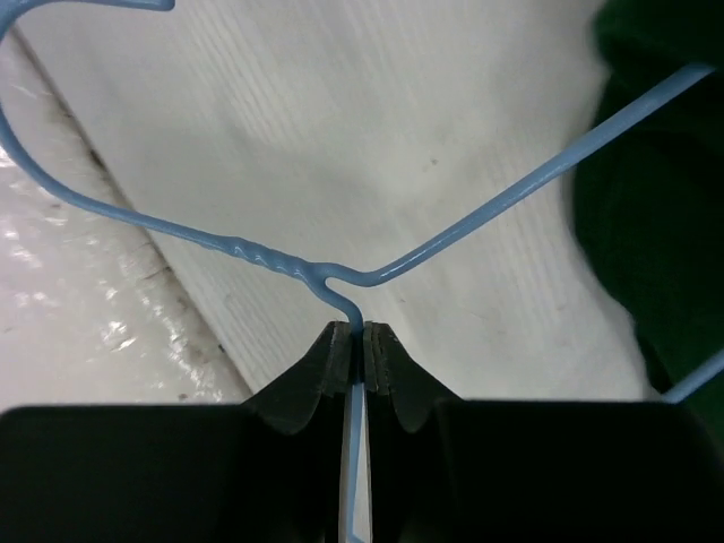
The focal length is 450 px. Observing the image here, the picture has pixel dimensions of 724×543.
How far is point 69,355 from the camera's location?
8.64 inches

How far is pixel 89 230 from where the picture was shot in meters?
0.191

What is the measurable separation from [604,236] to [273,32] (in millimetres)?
137

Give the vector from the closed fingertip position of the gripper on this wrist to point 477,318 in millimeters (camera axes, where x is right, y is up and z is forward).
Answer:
(51, 0, 40)

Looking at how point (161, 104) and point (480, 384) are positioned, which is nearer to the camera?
point (161, 104)

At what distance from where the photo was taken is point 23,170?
0.598ft

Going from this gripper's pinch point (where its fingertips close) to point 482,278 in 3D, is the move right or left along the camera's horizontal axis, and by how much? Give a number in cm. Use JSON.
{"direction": "right", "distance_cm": 5.0}

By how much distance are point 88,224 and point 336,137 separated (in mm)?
114

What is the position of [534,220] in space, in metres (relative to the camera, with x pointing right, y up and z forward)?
(0.067, 0.019, 0.170)

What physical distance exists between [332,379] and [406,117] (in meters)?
0.104

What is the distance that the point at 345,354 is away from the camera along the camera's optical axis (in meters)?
0.111

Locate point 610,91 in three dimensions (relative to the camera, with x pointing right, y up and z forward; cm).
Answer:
(8.4, 6.0, 14.8)

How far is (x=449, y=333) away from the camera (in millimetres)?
193

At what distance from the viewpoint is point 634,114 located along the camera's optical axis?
0.452 feet

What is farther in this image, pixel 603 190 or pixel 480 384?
pixel 480 384

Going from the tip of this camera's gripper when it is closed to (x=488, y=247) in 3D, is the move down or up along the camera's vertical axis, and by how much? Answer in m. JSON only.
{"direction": "up", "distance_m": 0.030}

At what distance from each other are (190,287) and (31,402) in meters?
0.123

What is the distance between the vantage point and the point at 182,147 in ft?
0.567

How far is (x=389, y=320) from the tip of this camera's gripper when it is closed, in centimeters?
4.7

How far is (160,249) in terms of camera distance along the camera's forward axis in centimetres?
19.1

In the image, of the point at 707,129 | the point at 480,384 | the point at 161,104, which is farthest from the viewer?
the point at 480,384

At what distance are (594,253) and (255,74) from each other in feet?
0.460

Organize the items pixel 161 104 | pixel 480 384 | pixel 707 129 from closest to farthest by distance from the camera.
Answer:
pixel 707 129
pixel 161 104
pixel 480 384

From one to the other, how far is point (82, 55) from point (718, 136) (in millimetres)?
218

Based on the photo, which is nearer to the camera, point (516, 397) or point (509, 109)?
point (509, 109)

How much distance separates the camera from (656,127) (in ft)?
0.458

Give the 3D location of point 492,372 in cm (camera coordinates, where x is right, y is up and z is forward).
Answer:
(6.0, -4.6, 19.9)
